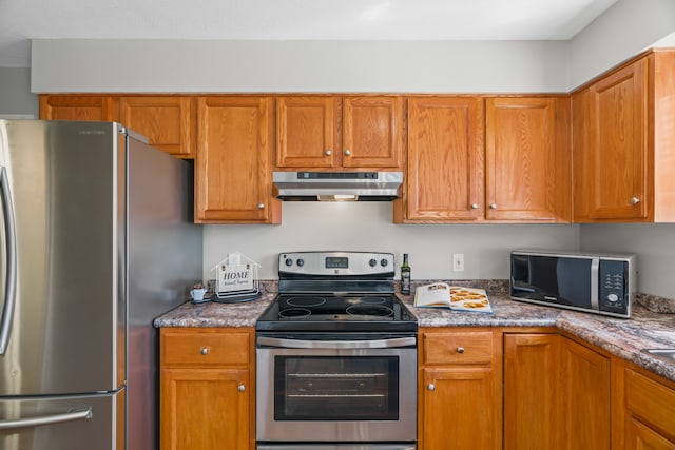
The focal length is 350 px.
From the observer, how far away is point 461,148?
2035 millimetres

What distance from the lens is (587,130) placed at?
1883 mm

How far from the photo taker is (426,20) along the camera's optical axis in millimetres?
1862

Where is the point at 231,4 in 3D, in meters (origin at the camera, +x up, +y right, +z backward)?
(1.10, -0.53, -1.72)

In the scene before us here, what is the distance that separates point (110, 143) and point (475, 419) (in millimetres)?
2013

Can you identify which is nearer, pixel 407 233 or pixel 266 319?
pixel 266 319

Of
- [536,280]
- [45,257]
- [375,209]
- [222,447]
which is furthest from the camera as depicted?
[375,209]

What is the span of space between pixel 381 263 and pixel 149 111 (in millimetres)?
1684

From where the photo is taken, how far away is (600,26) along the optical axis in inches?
71.4

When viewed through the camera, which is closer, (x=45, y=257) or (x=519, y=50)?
(x=45, y=257)

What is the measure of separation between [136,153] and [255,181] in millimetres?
655

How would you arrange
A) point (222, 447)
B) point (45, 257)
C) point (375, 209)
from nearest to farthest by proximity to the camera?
point (45, 257)
point (222, 447)
point (375, 209)

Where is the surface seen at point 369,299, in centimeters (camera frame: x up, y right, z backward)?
(-47, 20, -216)

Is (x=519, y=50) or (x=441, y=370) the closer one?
(x=441, y=370)

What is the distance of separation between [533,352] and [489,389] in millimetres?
277

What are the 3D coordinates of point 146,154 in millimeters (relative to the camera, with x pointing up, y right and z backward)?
(323, -875, -1582)

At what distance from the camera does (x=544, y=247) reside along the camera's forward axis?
2.33 meters

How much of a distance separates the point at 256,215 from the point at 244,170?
0.27m

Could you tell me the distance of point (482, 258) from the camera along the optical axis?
2332 mm

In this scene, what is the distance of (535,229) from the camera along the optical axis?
2320 millimetres

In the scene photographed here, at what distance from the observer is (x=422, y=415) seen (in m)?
1.64

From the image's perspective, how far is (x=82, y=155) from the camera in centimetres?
136

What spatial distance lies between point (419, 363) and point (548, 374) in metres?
0.63
